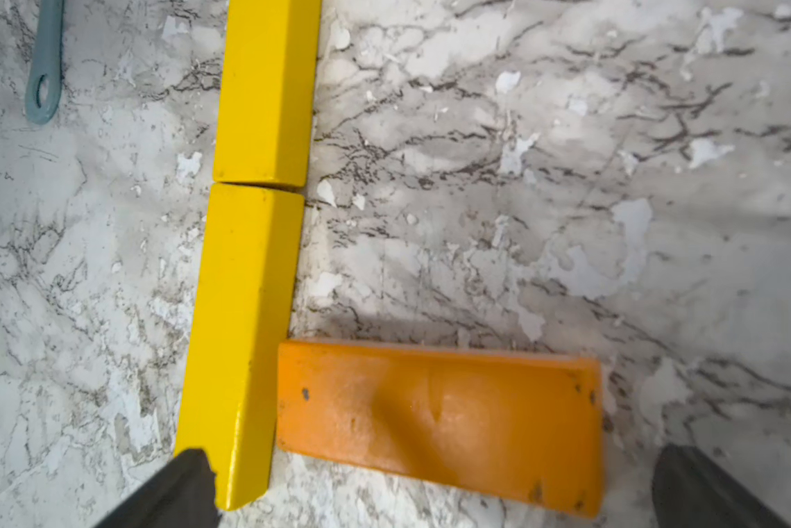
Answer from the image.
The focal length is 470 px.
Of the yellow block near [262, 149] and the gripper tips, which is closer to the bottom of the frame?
the gripper tips
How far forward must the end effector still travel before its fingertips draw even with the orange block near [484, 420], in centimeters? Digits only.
1.2
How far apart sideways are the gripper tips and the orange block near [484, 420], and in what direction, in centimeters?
1.3 to the right
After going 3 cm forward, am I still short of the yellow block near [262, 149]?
yes
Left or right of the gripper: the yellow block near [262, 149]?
left
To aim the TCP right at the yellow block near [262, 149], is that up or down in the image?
up
